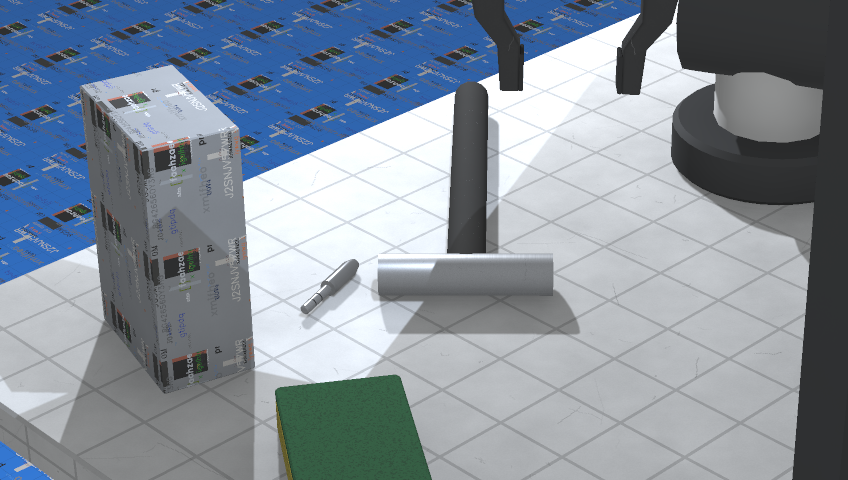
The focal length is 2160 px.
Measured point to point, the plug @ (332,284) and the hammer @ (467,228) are 0.10m apart.
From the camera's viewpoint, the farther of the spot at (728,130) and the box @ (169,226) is the spot at (728,130).
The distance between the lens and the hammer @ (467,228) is 1.39m.
